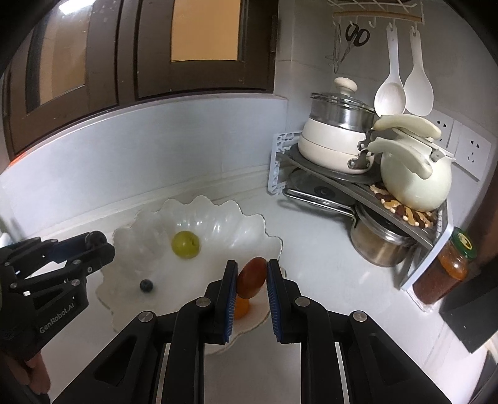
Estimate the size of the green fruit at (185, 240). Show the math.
Actual size ≈ 4.8 cm
Opposite edges: (185, 230), (185, 259)
Size in pixels = 259 - 230 = 29 px
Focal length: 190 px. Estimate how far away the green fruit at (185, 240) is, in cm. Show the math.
Depth = focal length * actual size / size in pixels = 190 * 4.8 / 29 = 31.4 cm
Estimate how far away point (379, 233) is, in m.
0.278
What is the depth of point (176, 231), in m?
0.341
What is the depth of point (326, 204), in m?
0.381
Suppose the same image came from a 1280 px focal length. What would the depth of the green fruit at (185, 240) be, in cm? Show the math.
Depth = focal length * actual size / size in pixels = 1280 * 4.8 / 29 = 211.9 cm
